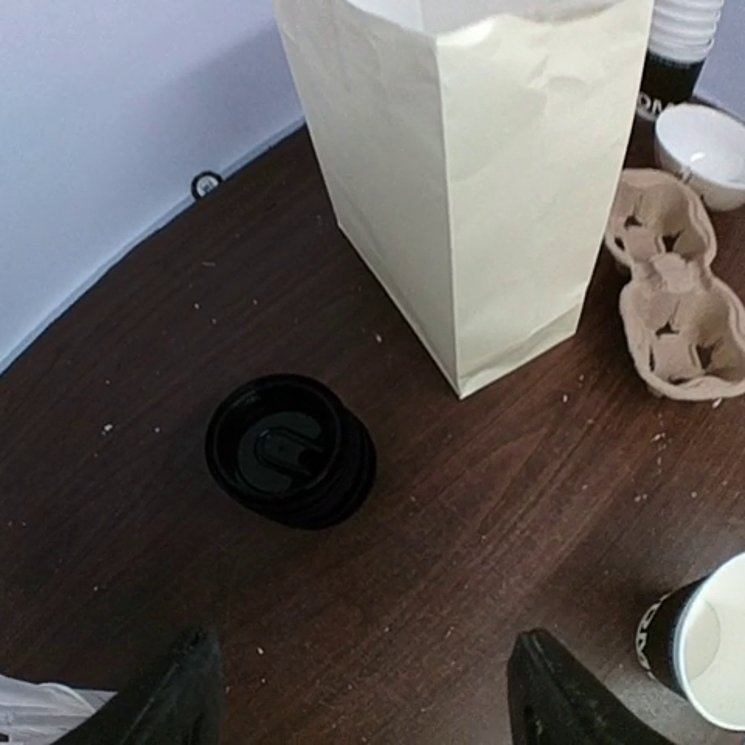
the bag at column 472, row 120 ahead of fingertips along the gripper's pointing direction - 136 millimeters
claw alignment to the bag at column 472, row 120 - 39 millimeters to the right and 106 millimeters up
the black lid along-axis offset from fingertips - 212 millimeters
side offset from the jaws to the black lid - 47 millimeters to the left
